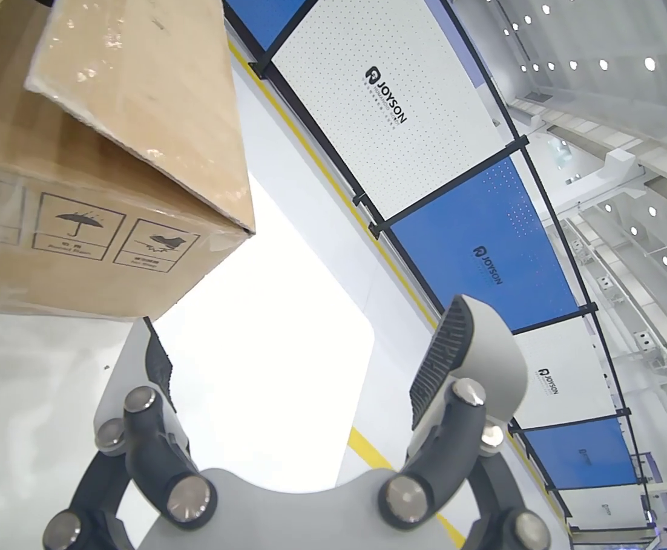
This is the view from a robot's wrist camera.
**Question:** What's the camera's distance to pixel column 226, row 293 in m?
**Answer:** ~0.34 metres.

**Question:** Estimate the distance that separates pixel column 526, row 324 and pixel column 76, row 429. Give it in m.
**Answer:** ~3.30 metres.

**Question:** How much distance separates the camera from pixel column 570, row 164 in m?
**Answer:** ~4.92 metres.

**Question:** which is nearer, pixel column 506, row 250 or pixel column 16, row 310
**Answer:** Pixel column 16, row 310.

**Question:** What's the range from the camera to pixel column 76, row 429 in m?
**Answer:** ~0.19 metres.

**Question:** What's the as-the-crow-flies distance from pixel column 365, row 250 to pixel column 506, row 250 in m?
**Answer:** ~1.22 metres.

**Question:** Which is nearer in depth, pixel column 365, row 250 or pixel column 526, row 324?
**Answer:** Pixel column 365, row 250.

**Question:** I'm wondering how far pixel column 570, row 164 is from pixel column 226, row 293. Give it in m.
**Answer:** ~6.32 metres.

